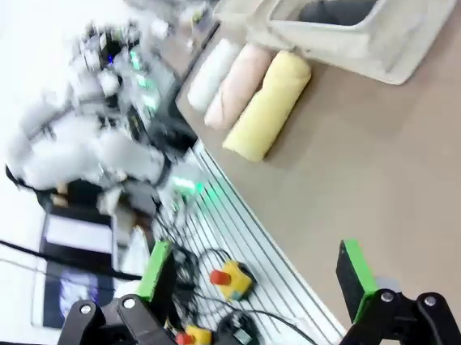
<question>In the image, should the red button at pixel column 220, row 278 move up or down to reach the yellow towel at pixel column 253, row 136?
1: up
2: down</question>
<answer>1</answer>
<question>Is the yellow towel at pixel column 253, row 136 wider than what fits between fingers that open to 0.11 metres?
1: No
2: Yes</question>
<answer>1</answer>
